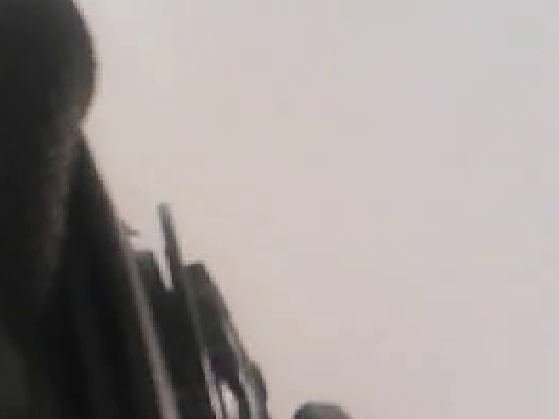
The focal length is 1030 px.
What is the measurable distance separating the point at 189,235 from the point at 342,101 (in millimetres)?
125

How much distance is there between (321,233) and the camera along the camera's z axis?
0.664 m

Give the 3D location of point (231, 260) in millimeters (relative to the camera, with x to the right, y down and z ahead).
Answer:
(-31, 33, 651)

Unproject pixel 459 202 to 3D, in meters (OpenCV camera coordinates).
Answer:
(0.115, -0.004, 0.675)

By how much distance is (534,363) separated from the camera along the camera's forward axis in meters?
0.728

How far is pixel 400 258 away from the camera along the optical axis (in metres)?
0.688

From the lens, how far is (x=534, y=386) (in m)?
0.735

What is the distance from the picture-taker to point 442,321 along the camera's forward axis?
70.2 centimetres

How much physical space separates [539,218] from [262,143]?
7.72 inches

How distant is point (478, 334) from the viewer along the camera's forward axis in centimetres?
71.3

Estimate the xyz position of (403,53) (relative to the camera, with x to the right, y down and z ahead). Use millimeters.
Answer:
(75, -95, 639)

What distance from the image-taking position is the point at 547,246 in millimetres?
704

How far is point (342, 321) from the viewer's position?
69.1 centimetres

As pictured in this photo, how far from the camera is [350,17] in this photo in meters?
0.618
